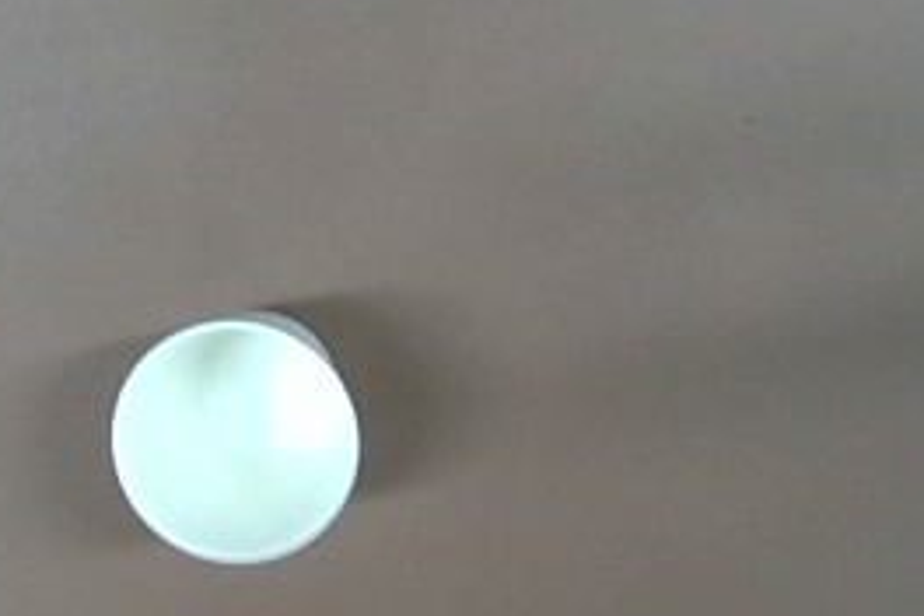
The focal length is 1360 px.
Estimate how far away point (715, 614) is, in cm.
51.5
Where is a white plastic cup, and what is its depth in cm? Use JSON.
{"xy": [211, 439], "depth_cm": 45.8}
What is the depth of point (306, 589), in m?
0.518
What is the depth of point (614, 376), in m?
0.499
